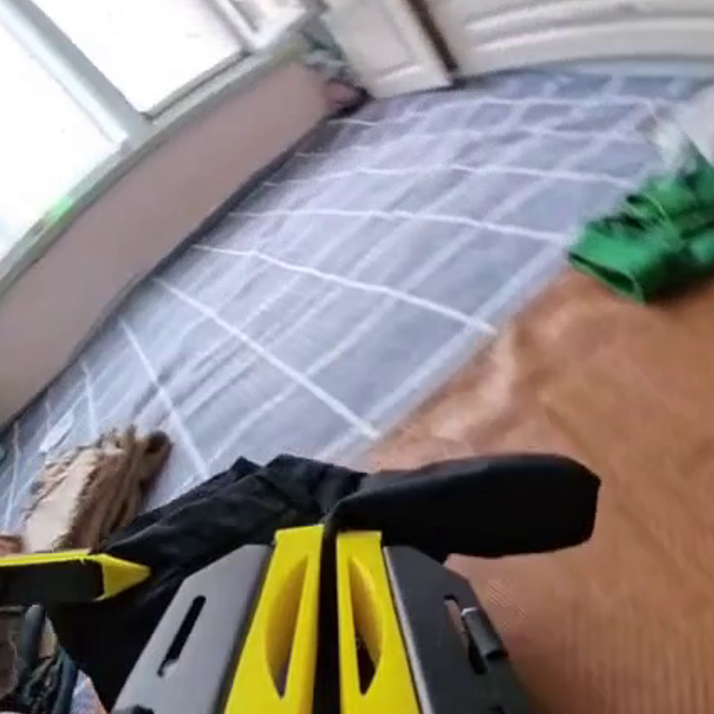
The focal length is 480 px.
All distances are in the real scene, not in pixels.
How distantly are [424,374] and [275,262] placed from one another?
0.93 metres

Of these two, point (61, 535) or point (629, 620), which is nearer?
point (629, 620)

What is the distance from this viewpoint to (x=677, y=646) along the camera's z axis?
1.025ft

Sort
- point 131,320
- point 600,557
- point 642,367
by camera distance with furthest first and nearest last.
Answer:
point 131,320, point 642,367, point 600,557

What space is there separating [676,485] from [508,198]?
852mm

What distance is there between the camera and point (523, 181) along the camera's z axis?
1.16m

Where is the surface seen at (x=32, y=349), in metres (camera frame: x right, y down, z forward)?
(-1.661, -0.168, 2.240)

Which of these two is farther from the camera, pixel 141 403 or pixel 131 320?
pixel 131 320

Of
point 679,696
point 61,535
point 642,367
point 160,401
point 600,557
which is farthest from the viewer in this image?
point 160,401

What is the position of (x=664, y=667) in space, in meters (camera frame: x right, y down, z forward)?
(0.277, 0.240, 0.303)

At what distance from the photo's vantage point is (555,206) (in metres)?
1.00

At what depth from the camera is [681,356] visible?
56.2 centimetres

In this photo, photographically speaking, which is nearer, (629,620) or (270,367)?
(629,620)

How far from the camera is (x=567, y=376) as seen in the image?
0.63 metres

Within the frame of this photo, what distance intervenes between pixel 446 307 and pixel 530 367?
25.7 centimetres

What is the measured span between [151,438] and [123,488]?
13.5 centimetres

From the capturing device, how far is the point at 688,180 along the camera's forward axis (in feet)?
2.58

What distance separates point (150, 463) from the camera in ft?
3.27

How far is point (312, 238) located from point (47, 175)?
6.217 feet

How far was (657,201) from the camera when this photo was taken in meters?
0.74

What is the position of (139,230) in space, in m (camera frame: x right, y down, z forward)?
(-1.091, -0.722, 2.424)

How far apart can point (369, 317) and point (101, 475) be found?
25.64 inches

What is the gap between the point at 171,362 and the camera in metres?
1.44
